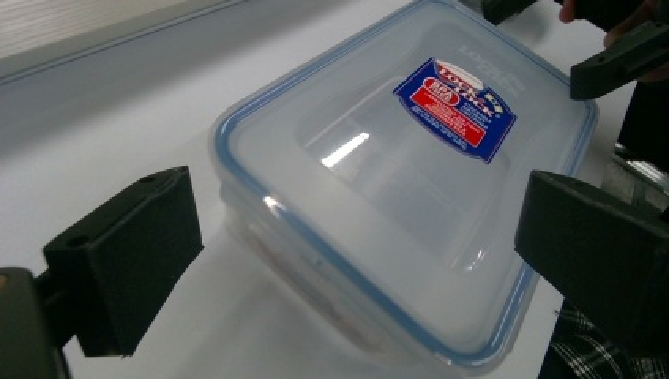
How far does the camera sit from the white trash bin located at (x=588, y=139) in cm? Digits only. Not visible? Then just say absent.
absent
Find the depth of point (x=480, y=318). [cm] Digits only.
11.0
